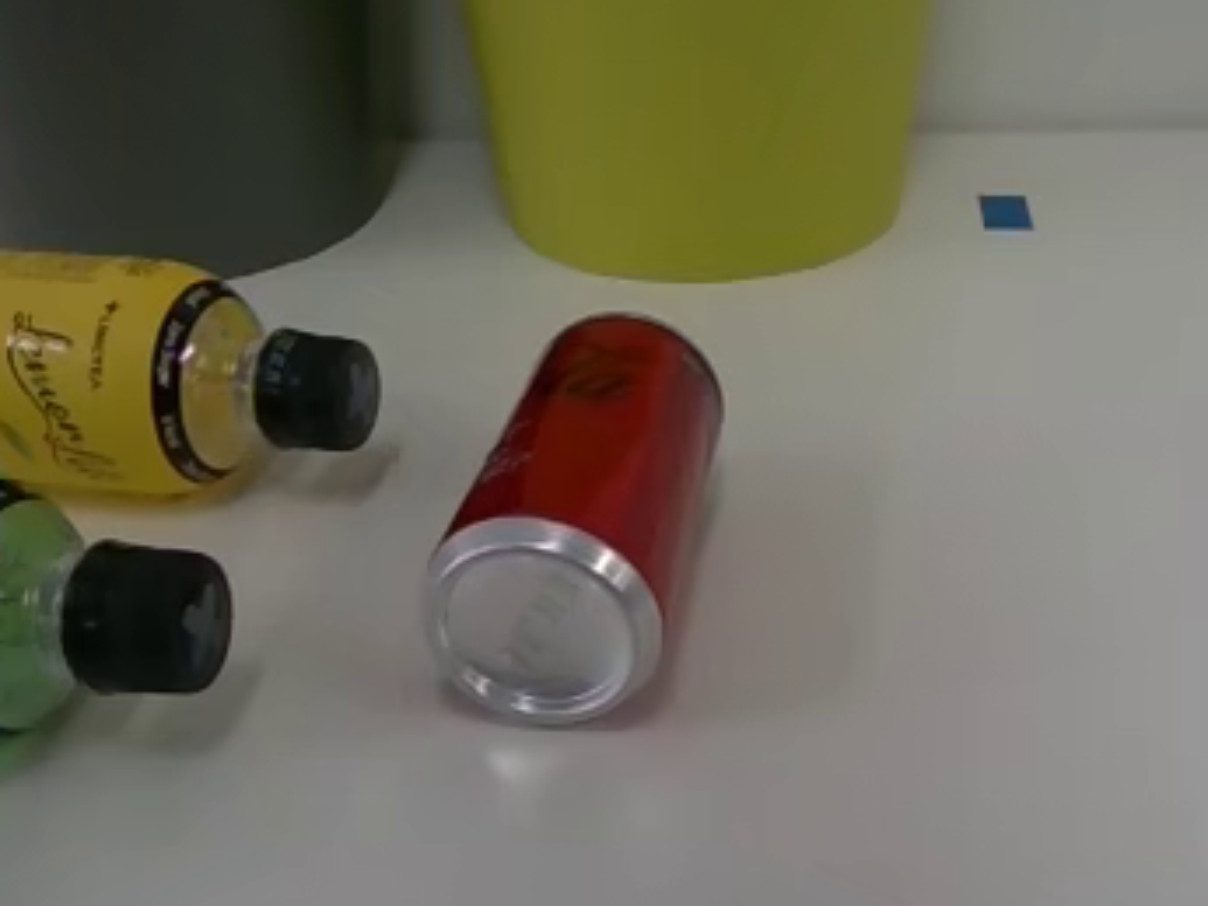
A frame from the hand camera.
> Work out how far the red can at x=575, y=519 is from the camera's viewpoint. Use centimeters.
27.5 cm
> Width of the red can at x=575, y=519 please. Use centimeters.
5.1 cm
